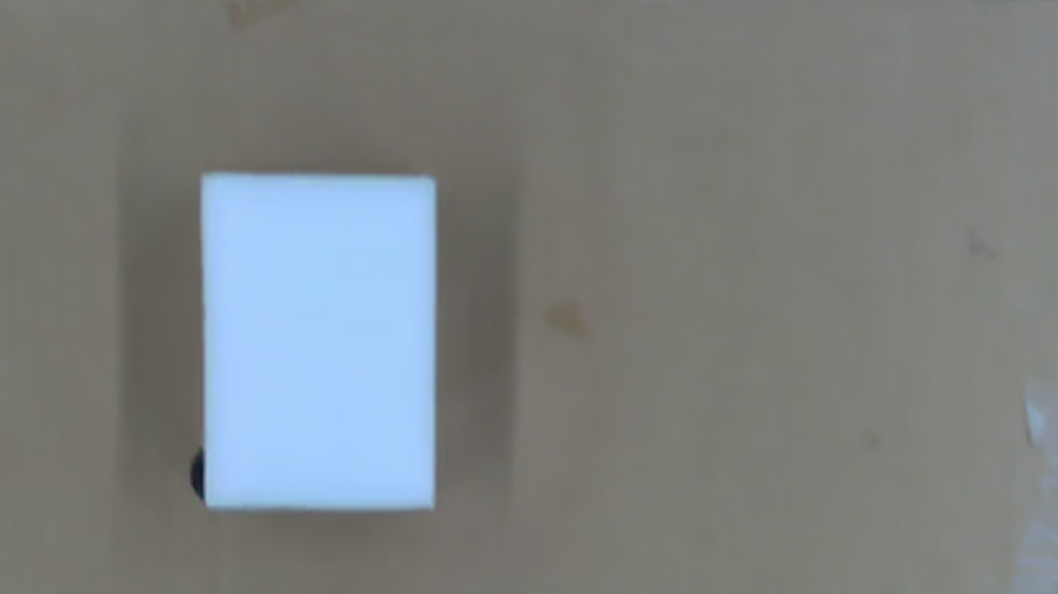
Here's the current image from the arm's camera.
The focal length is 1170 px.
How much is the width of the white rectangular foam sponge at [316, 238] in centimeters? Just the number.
6.8
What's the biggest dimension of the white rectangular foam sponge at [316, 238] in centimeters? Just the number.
9.9
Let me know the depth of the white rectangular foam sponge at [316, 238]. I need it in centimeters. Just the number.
34.4
